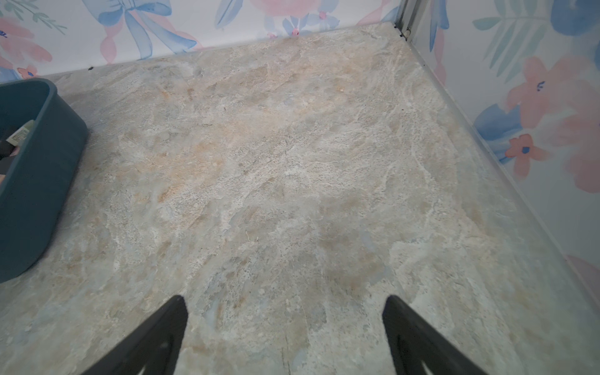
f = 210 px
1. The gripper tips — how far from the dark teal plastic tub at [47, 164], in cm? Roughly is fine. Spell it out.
thirty-one centimetres
